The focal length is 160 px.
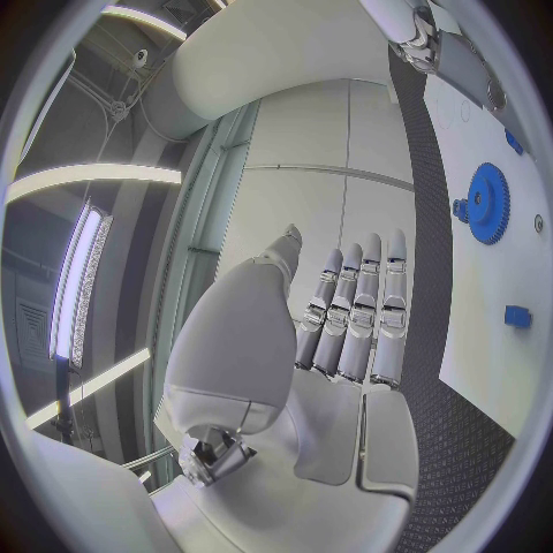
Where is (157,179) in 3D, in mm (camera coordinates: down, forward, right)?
(-794, 1185, -1224)

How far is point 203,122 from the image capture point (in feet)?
4.88

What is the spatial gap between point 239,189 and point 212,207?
0.49m

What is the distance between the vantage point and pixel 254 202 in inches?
49.74

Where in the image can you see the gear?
(484,202)

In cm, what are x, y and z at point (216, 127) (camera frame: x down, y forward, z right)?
(-162.8, 166.2, -85.0)

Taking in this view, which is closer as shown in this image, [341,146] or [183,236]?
[341,146]

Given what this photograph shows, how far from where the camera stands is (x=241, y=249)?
1.25 meters

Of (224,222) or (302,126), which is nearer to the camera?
(302,126)

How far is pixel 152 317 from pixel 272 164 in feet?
5.50

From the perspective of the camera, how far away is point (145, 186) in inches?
50.28

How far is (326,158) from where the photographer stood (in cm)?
101.1

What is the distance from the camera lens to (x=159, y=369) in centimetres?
132.0

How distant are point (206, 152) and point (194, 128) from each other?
0.37 meters

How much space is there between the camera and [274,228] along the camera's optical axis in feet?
3.71

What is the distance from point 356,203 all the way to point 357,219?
92 mm

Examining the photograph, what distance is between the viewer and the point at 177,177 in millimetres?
1386
